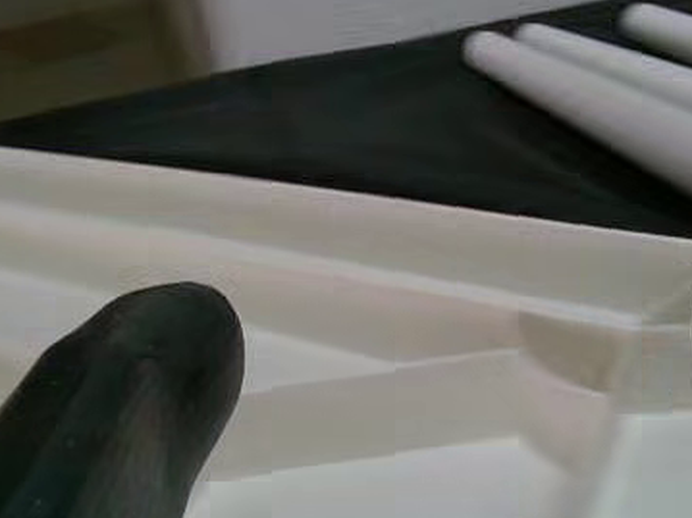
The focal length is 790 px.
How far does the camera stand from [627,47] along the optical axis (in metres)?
0.508

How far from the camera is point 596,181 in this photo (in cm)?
39.1

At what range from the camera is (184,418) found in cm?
8.4

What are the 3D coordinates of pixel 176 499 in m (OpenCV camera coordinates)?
(-0.018, 0.025, 0.083)

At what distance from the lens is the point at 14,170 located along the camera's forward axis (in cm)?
39.7

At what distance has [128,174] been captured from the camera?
1.200ft

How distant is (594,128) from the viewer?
1.333 feet

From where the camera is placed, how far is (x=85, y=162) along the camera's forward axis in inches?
15.06

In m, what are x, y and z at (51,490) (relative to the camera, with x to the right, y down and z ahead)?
(-0.022, 0.017, 0.061)

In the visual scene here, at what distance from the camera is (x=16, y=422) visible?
67mm

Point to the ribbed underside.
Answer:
(263, 422)
